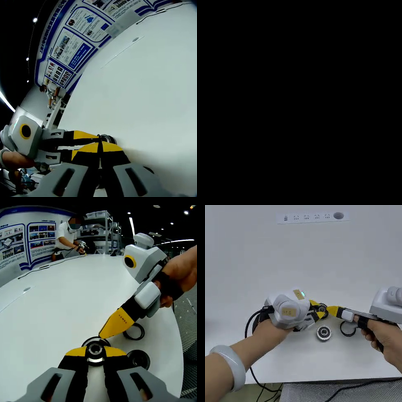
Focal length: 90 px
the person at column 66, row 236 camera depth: 1072 millimetres
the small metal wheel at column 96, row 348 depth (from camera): 120 millimetres
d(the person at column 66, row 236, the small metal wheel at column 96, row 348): 1544 millimetres
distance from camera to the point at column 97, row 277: 412 millimetres
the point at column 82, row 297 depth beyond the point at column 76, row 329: 96 millimetres
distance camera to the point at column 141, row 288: 101 millimetres
